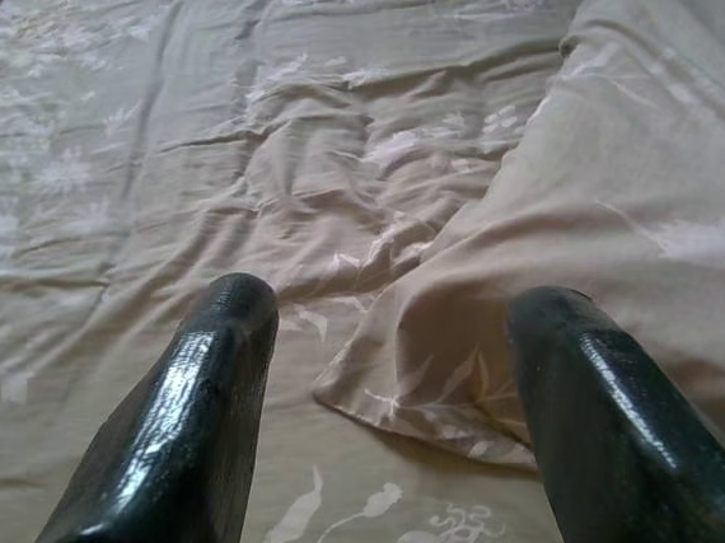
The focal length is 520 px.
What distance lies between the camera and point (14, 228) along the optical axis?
1.963 feet

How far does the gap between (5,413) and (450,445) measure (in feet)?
1.305

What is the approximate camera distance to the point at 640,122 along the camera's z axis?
43.2 cm

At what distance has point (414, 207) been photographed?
0.546 metres

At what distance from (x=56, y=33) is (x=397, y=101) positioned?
63.2 cm

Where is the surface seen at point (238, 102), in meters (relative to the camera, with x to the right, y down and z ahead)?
(-0.169, -0.230, 0.696)

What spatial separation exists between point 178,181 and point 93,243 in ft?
0.398

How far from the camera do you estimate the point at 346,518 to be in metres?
0.373

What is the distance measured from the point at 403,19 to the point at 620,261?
569mm

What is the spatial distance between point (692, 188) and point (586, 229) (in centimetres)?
8.7

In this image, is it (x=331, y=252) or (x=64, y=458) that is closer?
(x=64, y=458)

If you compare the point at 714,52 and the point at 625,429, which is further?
the point at 714,52

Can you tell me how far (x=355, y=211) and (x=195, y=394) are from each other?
0.499m

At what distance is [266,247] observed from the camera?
538 millimetres

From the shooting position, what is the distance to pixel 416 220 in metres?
0.531

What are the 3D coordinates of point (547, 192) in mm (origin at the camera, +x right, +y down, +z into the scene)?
(145, -62, 401)

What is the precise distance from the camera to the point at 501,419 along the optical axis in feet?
1.263

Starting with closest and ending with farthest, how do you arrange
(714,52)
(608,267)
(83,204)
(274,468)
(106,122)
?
(608,267), (274,468), (714,52), (83,204), (106,122)

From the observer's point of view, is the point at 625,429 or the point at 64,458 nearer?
the point at 625,429

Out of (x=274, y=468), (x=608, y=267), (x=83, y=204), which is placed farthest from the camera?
(x=83, y=204)

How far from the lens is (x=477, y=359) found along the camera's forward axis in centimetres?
38.3

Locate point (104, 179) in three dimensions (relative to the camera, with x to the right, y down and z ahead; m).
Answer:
(-0.322, -0.114, 0.632)

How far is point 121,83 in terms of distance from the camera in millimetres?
755
